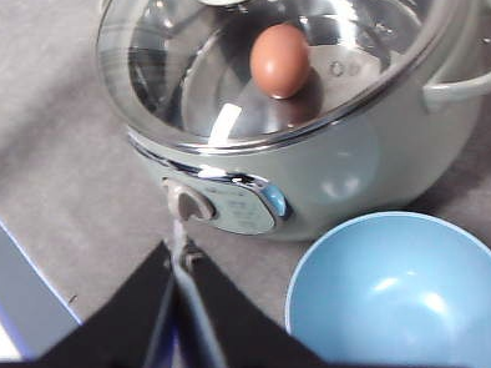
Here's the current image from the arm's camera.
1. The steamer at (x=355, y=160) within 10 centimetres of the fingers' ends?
No
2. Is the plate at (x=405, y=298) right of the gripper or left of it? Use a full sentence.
The plate at (x=405, y=298) lies to the gripper's right.
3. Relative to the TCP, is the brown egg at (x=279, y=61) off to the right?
Yes
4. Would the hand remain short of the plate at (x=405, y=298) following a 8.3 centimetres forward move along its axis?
Yes
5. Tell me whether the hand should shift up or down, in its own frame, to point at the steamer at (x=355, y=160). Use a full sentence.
In the tool frame, pointing straight at the steamer at (x=355, y=160) requires the gripper to move down.
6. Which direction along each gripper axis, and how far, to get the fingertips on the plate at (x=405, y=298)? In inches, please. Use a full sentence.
In the gripper's own frame, the offset from the fingertips to the plate at (x=405, y=298) is 5.4 inches to the right, 5.4 inches down and 6.7 inches forward.
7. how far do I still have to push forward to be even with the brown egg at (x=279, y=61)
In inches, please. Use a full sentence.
Depth-wise, along the approach, the brown egg at (x=279, y=61) lies in front of the fingers by 10.2 inches.
